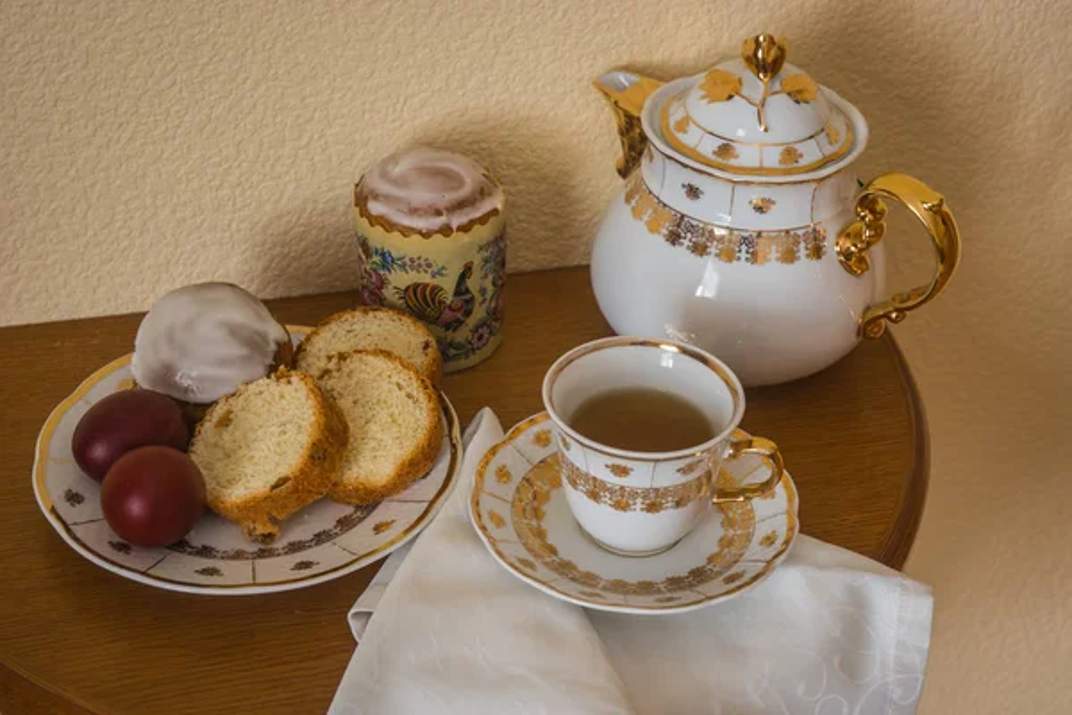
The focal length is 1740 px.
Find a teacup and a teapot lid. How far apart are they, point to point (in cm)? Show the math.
Teacup: pixel (649, 478), depth ≈ 77.0 cm
Teapot lid: pixel (756, 117), depth ≈ 83.1 cm
Gap across the image ≈ 17.7 cm
Depth gap = 83.1 − 77.0 = 6.1 cm
Straight-line distance = √(gap across the image² + depth gap²) = √(17.7² + 6.1²) = 18.7 cm
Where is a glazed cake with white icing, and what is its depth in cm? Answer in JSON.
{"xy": [206, 342], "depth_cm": 85.0}
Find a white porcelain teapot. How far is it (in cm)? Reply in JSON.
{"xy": [753, 220], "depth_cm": 83.9}
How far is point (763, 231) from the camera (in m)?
0.841
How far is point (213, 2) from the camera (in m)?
0.876
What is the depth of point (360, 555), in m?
0.799
